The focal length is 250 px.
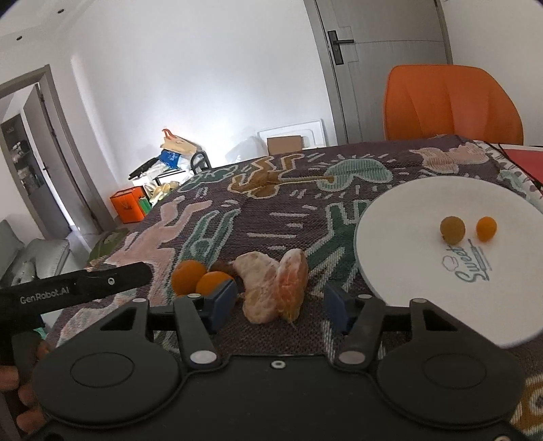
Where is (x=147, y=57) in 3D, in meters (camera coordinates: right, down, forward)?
(-1.045, -1.325, 1.492)

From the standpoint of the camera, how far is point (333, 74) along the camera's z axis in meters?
1.377

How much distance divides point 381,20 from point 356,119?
0.722 meters

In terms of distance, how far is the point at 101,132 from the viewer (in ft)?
6.474

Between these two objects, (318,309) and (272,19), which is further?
(272,19)

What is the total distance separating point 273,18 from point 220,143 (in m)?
1.018

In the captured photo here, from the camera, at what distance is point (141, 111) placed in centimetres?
179.2

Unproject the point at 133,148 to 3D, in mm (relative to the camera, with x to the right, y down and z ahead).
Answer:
(-1356, -712, 2020)

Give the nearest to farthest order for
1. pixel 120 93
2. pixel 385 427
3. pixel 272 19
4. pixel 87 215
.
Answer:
1. pixel 385 427
2. pixel 272 19
3. pixel 120 93
4. pixel 87 215

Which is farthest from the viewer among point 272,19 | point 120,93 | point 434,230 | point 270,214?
point 120,93

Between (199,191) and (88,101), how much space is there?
247.6 cm

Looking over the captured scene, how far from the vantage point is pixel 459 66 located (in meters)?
0.531

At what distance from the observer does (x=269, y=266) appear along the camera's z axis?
23.3cm

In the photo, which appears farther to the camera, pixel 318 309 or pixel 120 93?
pixel 120 93

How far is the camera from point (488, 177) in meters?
0.269

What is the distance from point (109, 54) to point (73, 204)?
5.705 feet

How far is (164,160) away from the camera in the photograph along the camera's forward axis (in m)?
1.744

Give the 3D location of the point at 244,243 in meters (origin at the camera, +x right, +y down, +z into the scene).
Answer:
(-0.041, 0.023, 0.299)

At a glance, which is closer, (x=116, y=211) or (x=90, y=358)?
(x=90, y=358)

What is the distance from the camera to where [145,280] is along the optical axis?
15.8 cm

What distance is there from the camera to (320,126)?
5.205 feet

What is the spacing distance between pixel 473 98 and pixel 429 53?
0.997 m

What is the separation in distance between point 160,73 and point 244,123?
32.79 inches
